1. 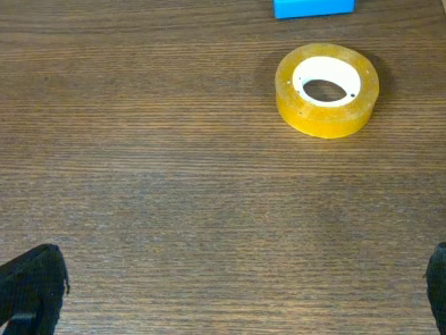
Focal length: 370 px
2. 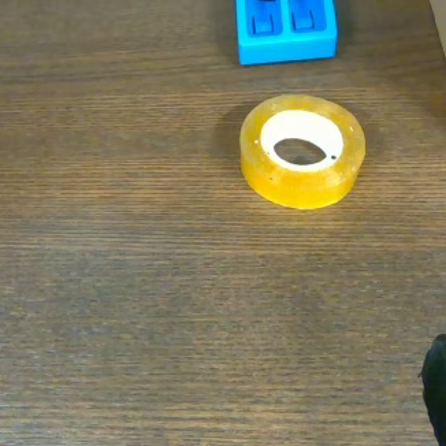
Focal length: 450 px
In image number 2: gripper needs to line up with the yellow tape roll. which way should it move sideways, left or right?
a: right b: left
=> a
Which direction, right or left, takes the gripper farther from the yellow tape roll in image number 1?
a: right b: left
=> b
